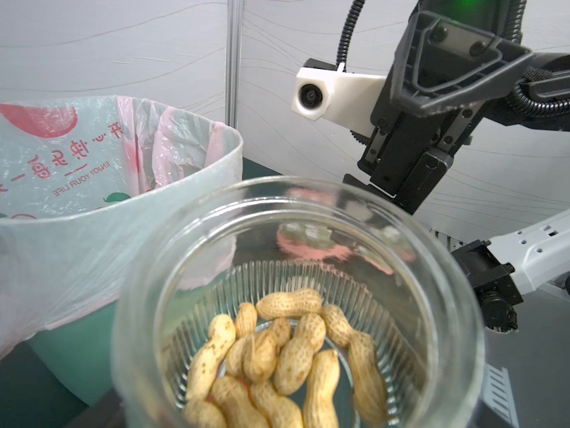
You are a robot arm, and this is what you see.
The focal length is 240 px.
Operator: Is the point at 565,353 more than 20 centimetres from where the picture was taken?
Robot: yes
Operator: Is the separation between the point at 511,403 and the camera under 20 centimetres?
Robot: no
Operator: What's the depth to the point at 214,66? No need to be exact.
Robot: 75 centimetres
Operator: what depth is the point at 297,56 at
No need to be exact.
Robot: 69 centimetres
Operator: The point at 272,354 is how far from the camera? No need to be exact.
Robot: 8 centimetres
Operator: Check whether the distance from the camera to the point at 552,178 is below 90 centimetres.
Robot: yes
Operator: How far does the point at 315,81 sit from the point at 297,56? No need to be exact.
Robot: 61 centimetres
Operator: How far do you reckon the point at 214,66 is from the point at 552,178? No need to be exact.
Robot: 91 centimetres
